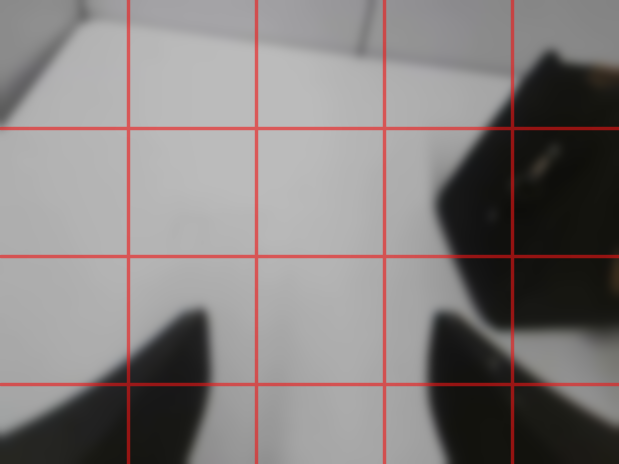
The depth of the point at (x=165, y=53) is 64 centimetres.
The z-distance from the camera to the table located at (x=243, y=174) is 50 centimetres.
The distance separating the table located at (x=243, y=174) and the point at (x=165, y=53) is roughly 26 centimetres.
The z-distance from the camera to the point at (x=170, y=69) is 62 centimetres.
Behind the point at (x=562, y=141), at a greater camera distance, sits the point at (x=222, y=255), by 10 centimetres.
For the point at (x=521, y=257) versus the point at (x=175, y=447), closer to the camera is the point at (x=175, y=447).
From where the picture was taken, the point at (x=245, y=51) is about 67 centimetres away.
